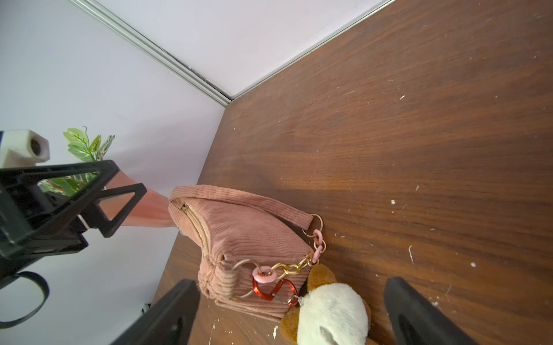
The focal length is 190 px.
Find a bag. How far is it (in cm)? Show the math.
Location: (229, 219)
Endpoints: (218, 304), (250, 193)
Apparent size = sqrt((250 - 218)^2 + (304 - 193)^2) = 116 px
Actual size ≈ 13.1 cm
Depth = focal length * actual size / apparent size = 190 * 13.1 / 116 = 21.5 cm
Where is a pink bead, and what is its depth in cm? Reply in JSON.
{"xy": [262, 279], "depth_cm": 19.2}
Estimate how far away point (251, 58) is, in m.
0.558
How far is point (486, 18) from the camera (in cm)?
21.9
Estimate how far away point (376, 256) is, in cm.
20.6
